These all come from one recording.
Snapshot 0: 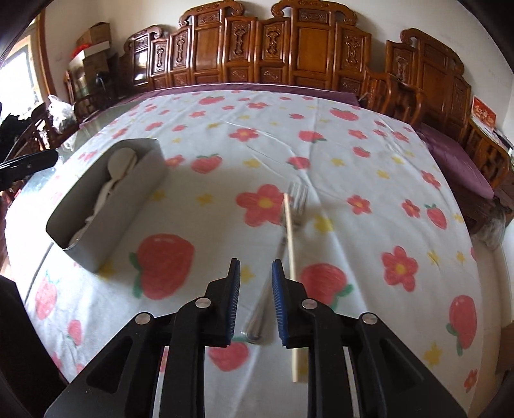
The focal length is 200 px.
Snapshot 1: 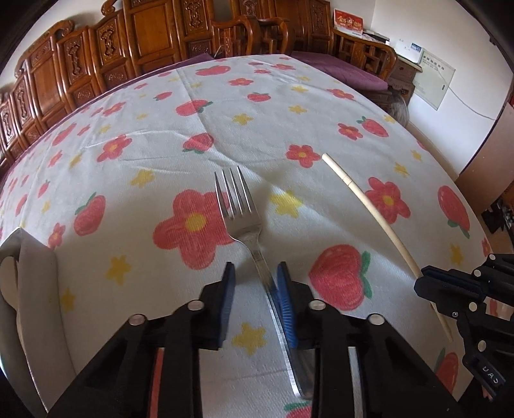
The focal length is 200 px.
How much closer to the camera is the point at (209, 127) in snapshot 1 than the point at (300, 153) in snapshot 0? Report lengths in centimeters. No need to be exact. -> 9cm
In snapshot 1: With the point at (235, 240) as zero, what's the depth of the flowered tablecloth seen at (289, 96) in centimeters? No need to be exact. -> 12cm
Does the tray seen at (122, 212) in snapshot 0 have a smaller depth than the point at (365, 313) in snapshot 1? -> no
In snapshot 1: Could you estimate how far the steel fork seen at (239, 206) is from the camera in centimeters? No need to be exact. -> 15cm
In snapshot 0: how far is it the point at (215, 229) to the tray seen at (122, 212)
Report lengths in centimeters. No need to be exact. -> 12cm
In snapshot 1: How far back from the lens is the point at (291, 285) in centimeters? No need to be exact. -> 10cm
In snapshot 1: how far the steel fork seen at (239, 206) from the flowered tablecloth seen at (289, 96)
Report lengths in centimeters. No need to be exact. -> 22cm
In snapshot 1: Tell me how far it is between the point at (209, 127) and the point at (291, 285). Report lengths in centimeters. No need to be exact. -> 20cm
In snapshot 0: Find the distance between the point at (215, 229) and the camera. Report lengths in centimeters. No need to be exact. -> 21cm
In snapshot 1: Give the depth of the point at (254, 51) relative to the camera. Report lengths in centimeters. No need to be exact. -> 47cm
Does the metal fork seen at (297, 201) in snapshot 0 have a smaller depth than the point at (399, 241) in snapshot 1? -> no
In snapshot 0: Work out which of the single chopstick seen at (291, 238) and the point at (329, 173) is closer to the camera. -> the single chopstick seen at (291, 238)
